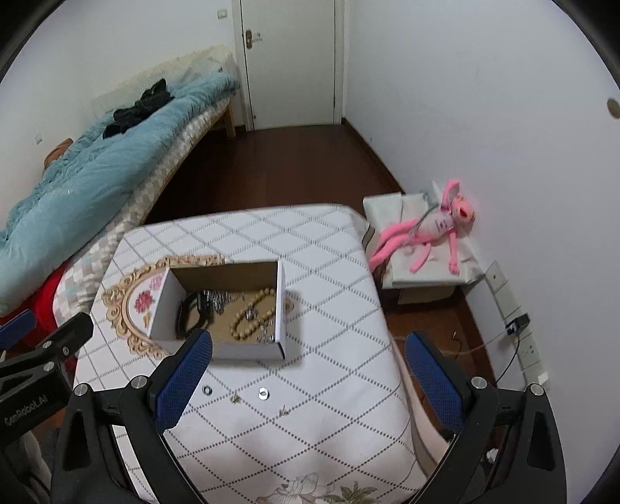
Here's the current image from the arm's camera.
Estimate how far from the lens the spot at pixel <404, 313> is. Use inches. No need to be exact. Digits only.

32

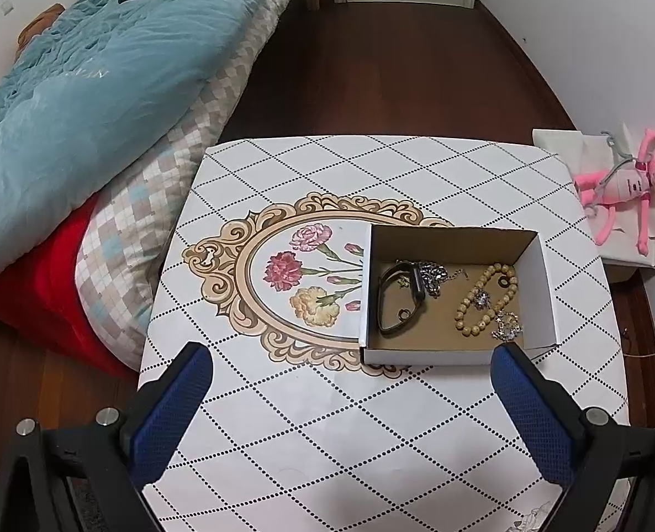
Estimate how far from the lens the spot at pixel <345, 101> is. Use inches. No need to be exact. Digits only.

47

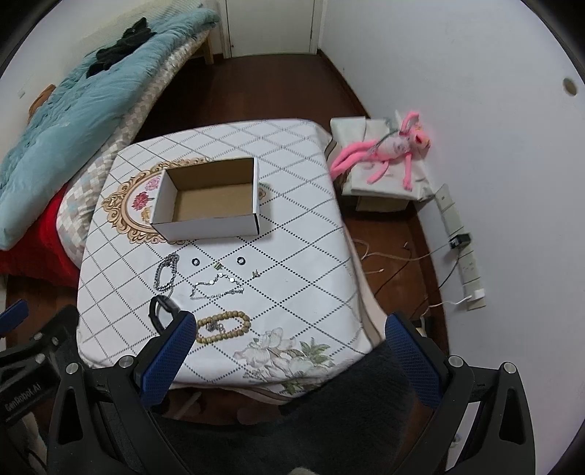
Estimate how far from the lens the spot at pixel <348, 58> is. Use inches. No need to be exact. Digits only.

45

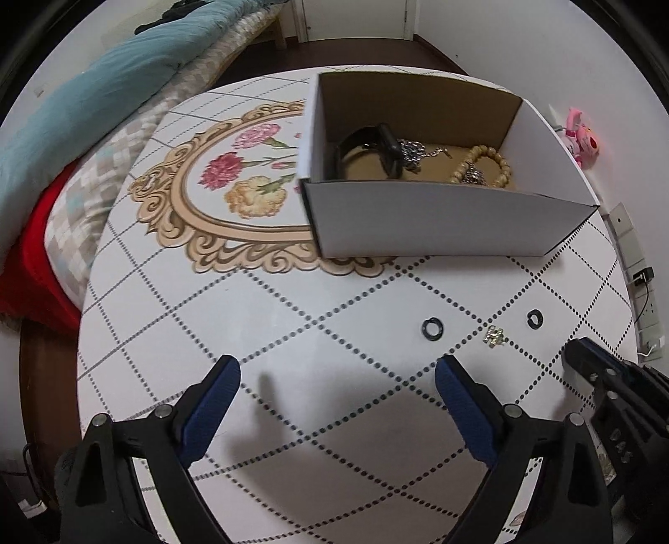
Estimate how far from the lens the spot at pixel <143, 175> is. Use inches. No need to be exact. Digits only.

9

